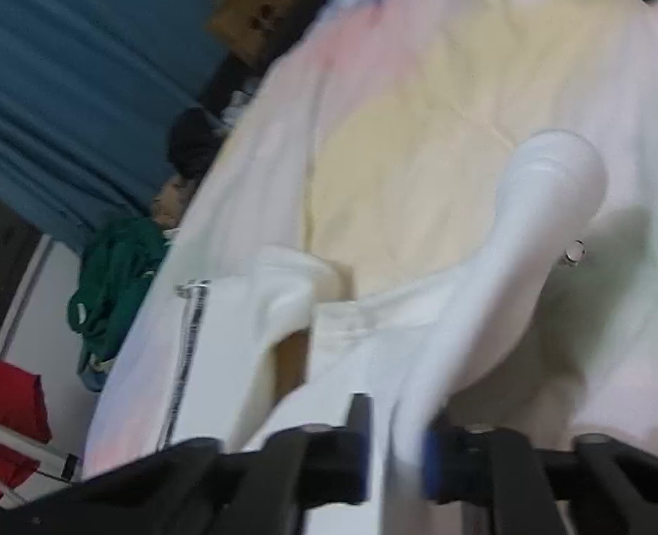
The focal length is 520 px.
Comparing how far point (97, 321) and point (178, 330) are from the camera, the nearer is point (178, 330).
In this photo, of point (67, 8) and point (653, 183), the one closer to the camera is point (653, 183).
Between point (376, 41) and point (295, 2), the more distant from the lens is point (295, 2).
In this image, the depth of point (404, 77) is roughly 46.8 cm.
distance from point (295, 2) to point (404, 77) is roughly 81.5 cm
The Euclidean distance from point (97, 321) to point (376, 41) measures 117.1 cm.
